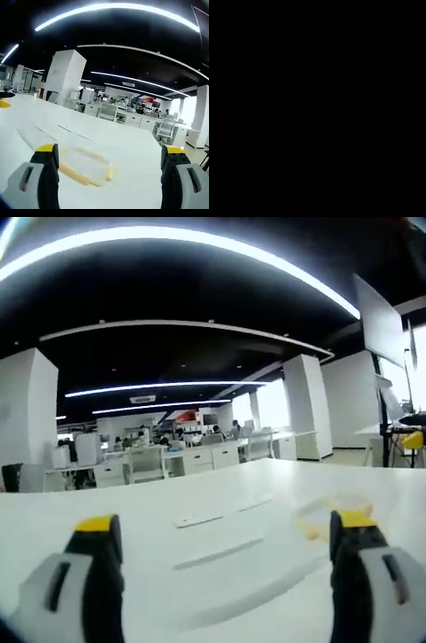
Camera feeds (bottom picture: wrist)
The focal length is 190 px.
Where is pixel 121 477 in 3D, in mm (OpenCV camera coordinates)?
(-1151, 593, 2106)

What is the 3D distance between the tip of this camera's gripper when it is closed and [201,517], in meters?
0.41

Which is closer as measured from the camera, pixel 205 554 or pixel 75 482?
pixel 205 554

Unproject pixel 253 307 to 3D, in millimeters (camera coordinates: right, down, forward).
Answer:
(616, -1946, 2471)

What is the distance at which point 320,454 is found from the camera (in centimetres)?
389.4

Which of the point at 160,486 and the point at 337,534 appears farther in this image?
the point at 160,486

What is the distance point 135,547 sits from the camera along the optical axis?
1.079ft

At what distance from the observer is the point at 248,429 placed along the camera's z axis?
4.93 m

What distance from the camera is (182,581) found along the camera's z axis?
22.4cm

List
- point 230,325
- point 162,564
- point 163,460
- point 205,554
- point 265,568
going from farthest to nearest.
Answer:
point 230,325 → point 163,460 → point 205,554 → point 162,564 → point 265,568

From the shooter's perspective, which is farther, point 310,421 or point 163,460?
point 310,421

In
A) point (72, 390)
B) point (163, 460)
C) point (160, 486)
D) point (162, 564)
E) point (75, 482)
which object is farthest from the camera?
point (72, 390)

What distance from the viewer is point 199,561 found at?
0.28 metres

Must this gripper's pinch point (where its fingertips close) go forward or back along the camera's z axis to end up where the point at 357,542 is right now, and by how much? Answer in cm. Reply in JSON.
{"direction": "back", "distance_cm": 7.2}

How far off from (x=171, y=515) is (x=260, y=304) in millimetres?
3041

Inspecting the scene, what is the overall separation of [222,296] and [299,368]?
115.99 inches

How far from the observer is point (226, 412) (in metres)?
5.71

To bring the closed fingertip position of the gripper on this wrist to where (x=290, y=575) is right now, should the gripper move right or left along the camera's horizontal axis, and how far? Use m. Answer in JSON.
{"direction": "right", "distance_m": 0.109}

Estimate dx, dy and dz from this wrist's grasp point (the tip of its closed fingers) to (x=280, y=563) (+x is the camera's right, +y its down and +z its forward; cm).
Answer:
(10.4, 17.1, 11.1)

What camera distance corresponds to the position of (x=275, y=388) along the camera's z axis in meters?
5.56

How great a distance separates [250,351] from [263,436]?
7.377ft

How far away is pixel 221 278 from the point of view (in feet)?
5.92

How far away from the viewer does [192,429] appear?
5191 millimetres

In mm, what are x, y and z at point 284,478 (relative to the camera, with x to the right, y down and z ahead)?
(295, 202, 719)

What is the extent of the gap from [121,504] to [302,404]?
14.928 ft

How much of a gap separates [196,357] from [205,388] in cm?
156.4

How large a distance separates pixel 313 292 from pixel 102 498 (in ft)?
11.17
